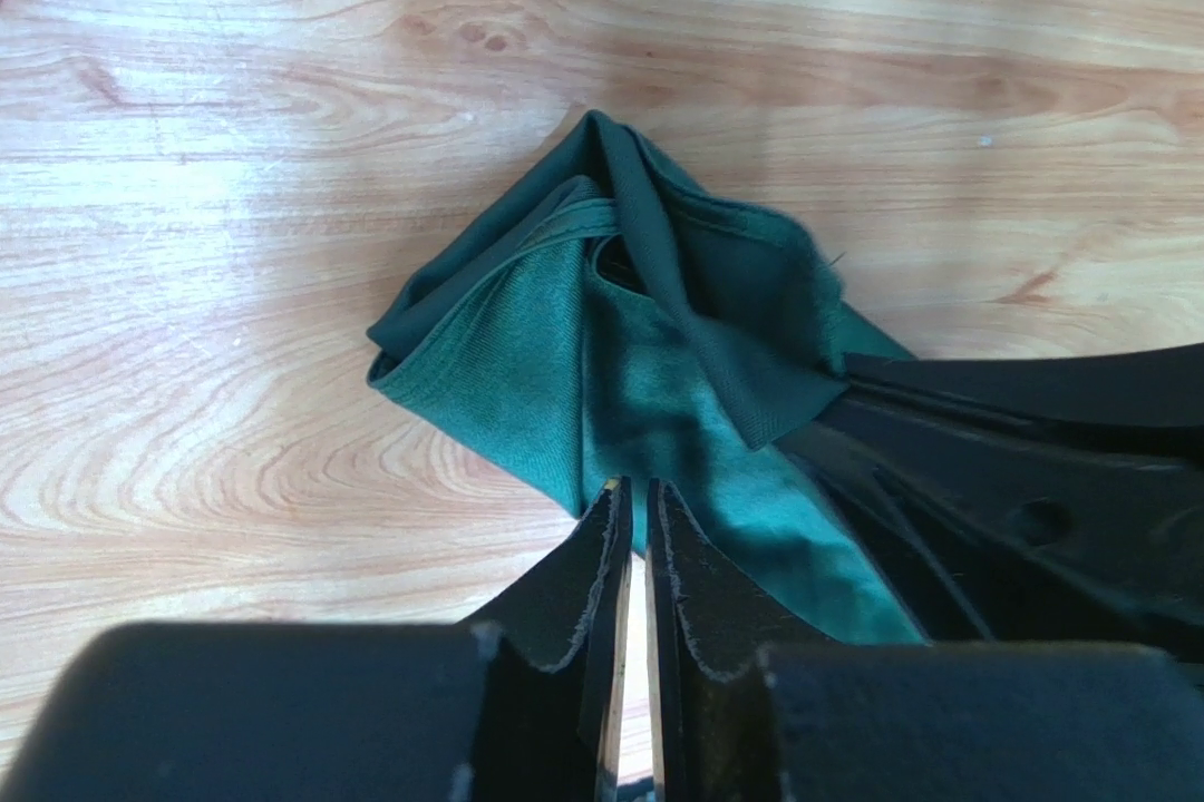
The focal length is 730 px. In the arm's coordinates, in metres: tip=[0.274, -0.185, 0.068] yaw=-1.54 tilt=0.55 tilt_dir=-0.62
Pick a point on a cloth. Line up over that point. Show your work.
Cloth: pixel (620, 332)
Spot straight below the gripper: (590, 425)
Error right in the image ≈ 0.010 m
Error up in the image ≈ 0.022 m
Image right, in the arm's axes = (cos(yaw), sin(yaw)) = (cos(-1.54), sin(-1.54)) = (0.031, -1.000)
Image up, in the arm's axes = (-sin(yaw), cos(yaw)) = (1.000, 0.031)
Move = error right × image right + error up × image up = 0.010 × (0.031, -1.000) + 0.022 × (1.000, 0.031) = (0.022, -0.009) m
Target = tip + move = (0.274, -0.185) + (0.022, -0.009) = (0.296, -0.194) m
Distance to move = √(0.022² + (-0.009)²) = 0.024 m
Lined up already (within 0.02 m)? 0.024 ≥ 0.02, so no
